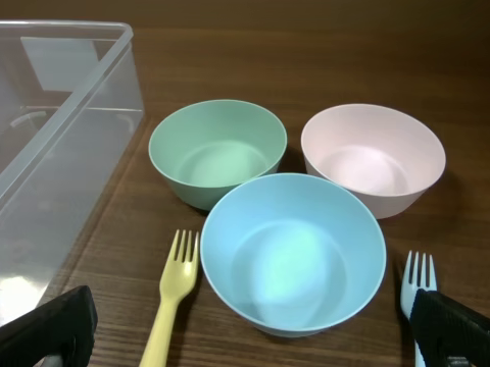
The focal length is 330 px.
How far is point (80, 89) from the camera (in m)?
0.251
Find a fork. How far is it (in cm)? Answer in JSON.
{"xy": [178, 278], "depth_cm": 23.9}
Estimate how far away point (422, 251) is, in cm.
26.3
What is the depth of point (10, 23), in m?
0.336
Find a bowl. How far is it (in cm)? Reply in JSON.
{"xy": [293, 245], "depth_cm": 26.4}
